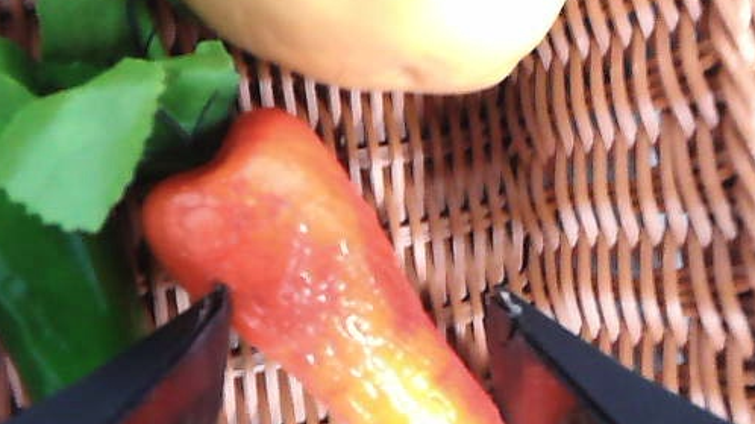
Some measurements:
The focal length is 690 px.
Question: side-to-side offset of the carrot near [335, 309] from fingertips
Answer: Close to 4 mm to the left.

Question: by how far is the carrot near [335, 309] above or below the gripper axis in the wrist cam image
Answer: Just 5 mm up.

